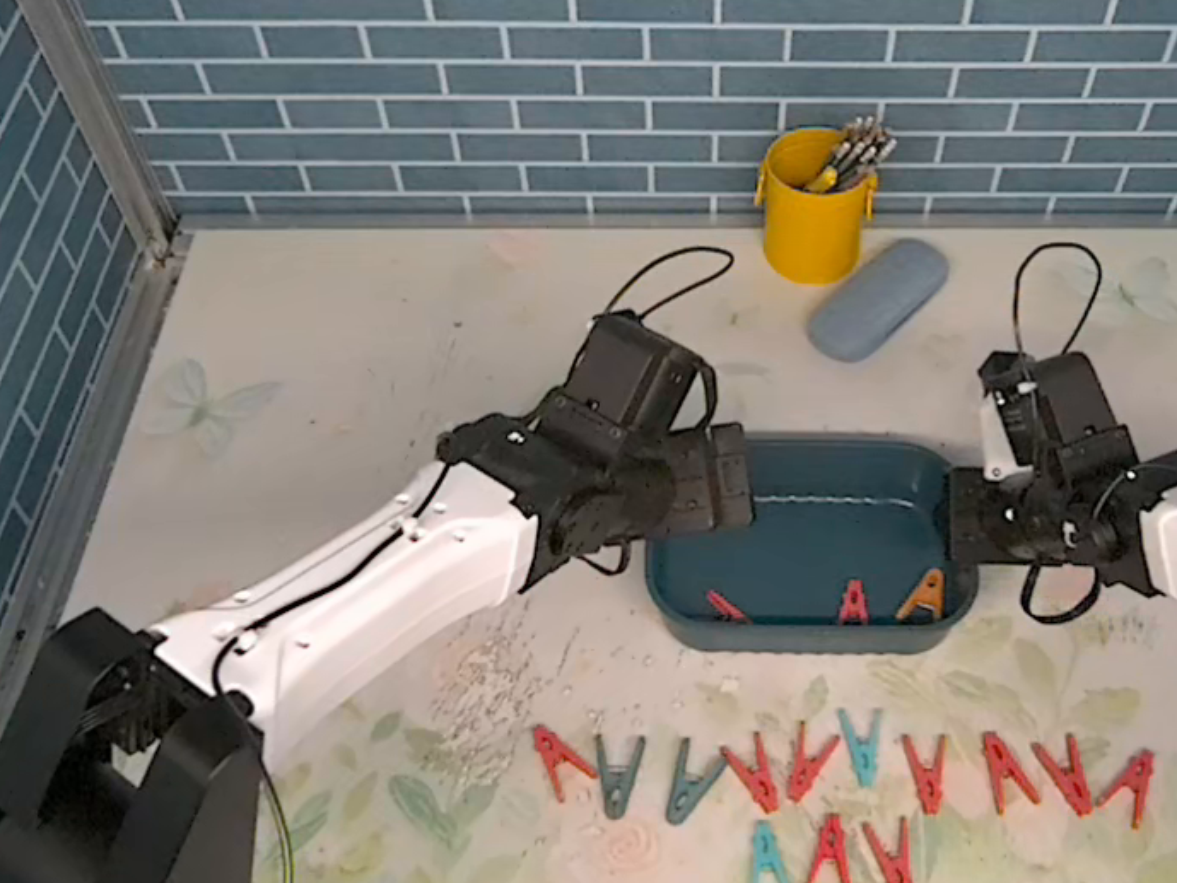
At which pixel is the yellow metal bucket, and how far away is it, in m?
(813, 224), 1.142 m
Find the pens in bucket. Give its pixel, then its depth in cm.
(865, 146), 105.9 cm
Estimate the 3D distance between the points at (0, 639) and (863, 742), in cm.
68.4
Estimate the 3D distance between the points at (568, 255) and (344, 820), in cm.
54.8
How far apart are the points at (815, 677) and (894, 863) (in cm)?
14.2
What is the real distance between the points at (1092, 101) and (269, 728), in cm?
93.6
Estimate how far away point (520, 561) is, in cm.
60.0
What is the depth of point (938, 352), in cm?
113.8
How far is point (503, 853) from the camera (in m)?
0.85
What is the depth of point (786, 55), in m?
1.12
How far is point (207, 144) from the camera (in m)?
1.20
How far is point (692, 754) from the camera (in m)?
0.90
